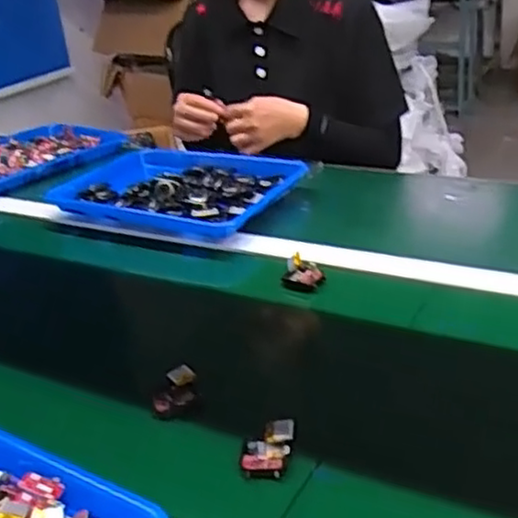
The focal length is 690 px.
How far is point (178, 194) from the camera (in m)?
1.038
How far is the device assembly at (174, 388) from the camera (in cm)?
62.7
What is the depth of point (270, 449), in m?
0.529
